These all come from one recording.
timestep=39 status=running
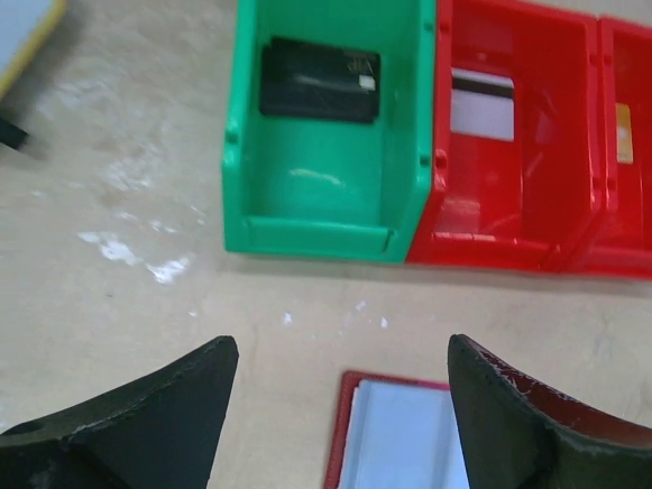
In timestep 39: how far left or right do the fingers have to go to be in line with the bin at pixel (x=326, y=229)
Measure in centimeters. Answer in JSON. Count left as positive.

{"left_cm": 1.6}

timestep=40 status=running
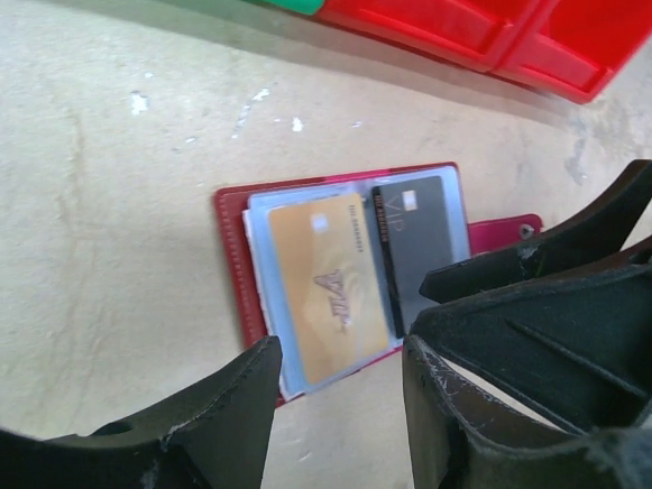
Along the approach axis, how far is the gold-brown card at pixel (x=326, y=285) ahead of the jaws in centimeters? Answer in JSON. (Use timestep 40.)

{"value_cm": 5.9}

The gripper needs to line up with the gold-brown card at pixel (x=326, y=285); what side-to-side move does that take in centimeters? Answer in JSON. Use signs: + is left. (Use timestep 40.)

{"left_cm": 1.0}

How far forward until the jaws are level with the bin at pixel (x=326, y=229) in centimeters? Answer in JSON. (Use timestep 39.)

{"value_cm": 12.7}

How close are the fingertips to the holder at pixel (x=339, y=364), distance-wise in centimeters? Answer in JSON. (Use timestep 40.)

{"value_cm": 7.7}

